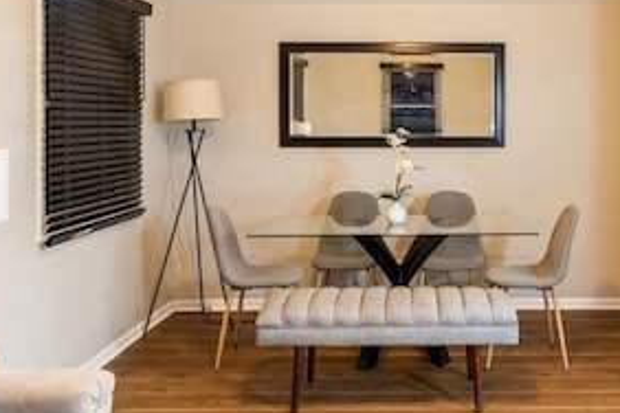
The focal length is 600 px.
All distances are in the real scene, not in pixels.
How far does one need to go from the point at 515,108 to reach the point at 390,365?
2.02 m

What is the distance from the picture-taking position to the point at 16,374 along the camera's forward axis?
2.04 metres

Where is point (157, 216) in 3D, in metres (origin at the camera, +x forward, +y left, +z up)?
(4.53, 1.00, -0.03)

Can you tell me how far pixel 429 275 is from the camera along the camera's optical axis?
12.9 ft

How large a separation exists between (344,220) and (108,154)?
4.87 ft

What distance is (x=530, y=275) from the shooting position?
340 centimetres

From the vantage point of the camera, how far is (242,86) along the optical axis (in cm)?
456

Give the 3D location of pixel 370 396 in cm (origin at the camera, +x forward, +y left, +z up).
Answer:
(316, -33, -92)

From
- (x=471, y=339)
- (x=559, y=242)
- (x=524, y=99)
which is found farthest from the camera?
(x=524, y=99)

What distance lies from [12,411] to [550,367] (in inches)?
100

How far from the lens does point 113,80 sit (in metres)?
3.70

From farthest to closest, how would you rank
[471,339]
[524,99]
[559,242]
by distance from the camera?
[524,99], [559,242], [471,339]

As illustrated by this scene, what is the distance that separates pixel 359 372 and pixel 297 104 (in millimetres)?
1995

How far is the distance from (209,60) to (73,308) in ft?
6.43

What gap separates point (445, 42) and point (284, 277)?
1.99 meters

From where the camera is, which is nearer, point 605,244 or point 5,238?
point 5,238

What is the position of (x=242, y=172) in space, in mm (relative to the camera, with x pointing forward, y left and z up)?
(4637, 447, 276)

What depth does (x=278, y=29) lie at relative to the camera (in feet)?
14.6

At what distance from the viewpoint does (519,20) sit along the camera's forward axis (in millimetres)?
4099

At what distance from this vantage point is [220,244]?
12.0ft

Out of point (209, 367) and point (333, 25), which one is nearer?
point (209, 367)

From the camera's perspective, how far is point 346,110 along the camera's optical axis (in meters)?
4.45

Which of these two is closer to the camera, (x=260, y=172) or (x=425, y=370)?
(x=425, y=370)
